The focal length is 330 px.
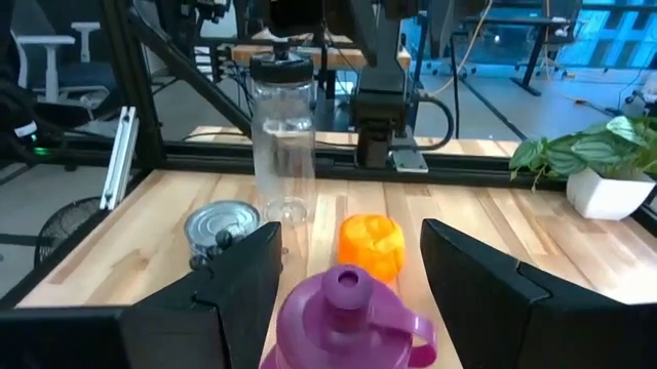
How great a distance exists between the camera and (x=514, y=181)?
523 millimetres

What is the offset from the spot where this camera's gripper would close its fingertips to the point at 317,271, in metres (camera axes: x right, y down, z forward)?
(-0.021, 0.081, 0.260)

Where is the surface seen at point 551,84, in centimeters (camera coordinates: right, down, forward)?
(288.1, -123.9, 424.0)

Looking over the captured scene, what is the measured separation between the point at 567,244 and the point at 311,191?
332 mm

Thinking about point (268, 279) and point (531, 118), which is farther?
point (531, 118)

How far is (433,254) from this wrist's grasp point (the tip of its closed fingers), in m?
0.024

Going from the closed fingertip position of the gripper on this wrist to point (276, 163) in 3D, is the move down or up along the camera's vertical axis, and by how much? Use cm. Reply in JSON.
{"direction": "up", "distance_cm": 4.0}

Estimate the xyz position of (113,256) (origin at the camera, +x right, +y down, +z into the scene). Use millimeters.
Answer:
(-243, 86, 376)

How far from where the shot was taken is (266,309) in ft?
0.284

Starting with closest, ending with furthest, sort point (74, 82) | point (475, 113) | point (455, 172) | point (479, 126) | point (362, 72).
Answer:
point (362, 72)
point (455, 172)
point (74, 82)
point (479, 126)
point (475, 113)

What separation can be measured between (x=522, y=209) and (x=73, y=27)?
8.851 feet

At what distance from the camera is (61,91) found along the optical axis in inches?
76.97

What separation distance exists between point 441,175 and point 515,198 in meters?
0.114

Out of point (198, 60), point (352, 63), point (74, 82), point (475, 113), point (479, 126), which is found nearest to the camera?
point (352, 63)

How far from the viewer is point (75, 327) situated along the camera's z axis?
3.4 centimetres

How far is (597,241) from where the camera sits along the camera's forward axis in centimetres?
42.4

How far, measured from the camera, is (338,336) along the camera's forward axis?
0.099 metres

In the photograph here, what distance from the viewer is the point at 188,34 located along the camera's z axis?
5.064ft

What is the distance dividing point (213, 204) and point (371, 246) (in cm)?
20.6

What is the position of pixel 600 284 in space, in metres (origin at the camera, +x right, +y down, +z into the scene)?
(0.299, 0.113, 0.362)

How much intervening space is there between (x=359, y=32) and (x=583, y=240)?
17.02 inches

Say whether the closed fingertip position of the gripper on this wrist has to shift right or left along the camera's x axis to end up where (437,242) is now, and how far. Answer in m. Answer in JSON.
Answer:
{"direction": "right", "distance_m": 0.020}

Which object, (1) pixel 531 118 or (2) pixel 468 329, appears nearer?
(2) pixel 468 329

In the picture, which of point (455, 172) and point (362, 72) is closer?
point (362, 72)

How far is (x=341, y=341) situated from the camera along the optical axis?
9.9 centimetres

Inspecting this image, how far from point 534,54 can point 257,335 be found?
505.7cm

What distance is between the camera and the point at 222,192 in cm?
49.6
